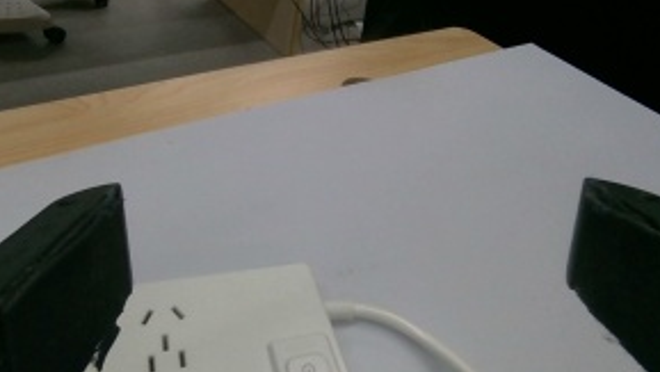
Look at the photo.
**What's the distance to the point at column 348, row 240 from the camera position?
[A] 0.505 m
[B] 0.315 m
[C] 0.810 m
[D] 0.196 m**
[B]

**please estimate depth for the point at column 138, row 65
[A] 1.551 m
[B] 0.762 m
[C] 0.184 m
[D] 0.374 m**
[A]

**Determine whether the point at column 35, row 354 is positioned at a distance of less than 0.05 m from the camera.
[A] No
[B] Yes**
[A]

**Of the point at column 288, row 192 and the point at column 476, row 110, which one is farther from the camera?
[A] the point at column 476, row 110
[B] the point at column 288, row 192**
[A]

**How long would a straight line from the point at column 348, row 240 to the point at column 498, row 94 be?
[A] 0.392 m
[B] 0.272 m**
[B]

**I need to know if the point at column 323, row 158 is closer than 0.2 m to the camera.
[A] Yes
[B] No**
[B]

